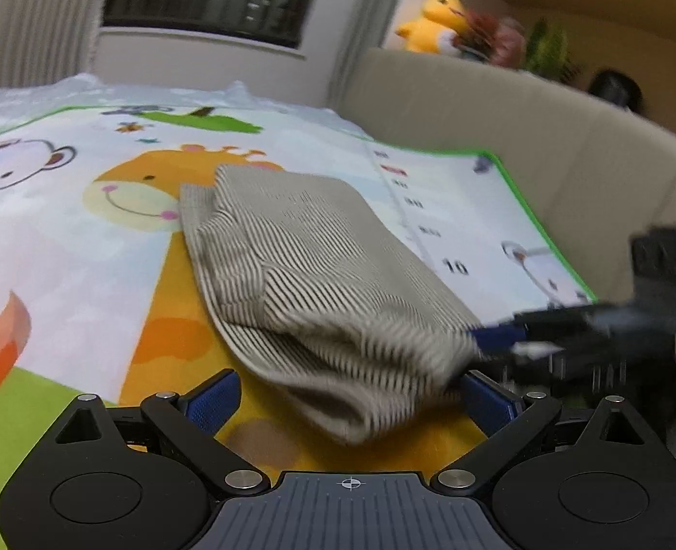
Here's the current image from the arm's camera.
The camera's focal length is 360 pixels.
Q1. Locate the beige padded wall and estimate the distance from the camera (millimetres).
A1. (x=518, y=127), 656 mm

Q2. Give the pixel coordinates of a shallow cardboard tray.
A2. No shallow cardboard tray in view, so I can't say.

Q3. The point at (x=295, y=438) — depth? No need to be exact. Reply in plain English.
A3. Looks like 171 mm.

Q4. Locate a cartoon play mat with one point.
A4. (x=59, y=238)

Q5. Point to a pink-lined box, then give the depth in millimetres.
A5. I can't tell, because I don't see any pink-lined box.

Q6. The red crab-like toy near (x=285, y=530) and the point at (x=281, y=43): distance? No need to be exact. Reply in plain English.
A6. I can't tell, because I don't see any red crab-like toy.

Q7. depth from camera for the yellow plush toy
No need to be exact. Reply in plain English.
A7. About 1129 mm from the camera.

